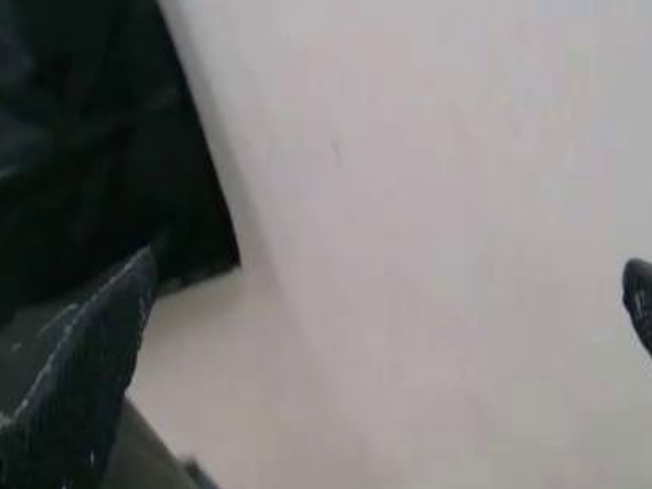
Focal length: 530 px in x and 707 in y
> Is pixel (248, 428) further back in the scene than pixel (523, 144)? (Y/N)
Y
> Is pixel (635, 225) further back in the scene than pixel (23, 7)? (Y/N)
Y
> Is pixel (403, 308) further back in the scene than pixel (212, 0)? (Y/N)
Y
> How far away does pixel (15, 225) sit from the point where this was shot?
16.6 inches
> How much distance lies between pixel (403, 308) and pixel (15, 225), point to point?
13.2 inches
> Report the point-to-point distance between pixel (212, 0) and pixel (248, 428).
13.0 inches
